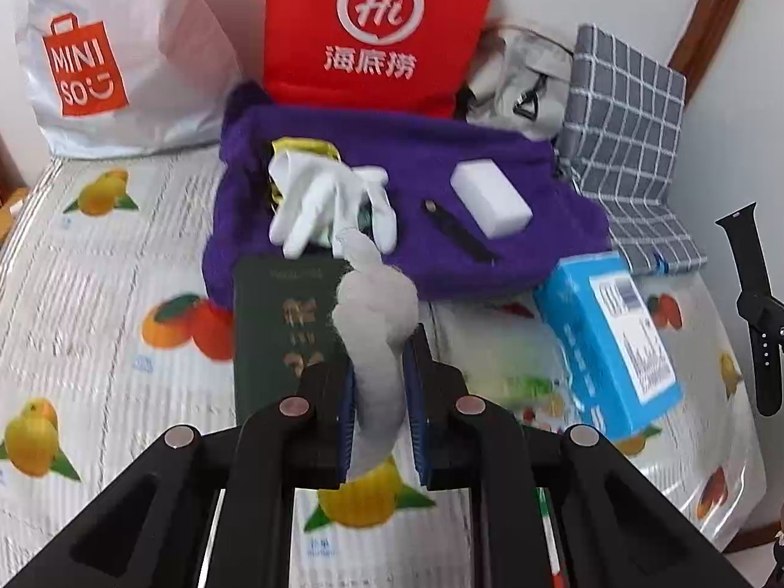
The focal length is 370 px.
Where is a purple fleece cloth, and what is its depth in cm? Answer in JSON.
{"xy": [410, 158], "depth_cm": 41.0}
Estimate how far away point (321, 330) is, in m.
0.204
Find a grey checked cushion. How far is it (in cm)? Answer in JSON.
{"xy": [623, 134], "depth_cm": 39.9}
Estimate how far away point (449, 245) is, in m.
0.341
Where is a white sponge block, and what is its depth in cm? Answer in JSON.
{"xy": [492, 197], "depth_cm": 34.8}
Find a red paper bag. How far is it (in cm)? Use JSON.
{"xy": [385, 6], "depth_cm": 31.7}
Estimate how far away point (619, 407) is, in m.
0.217
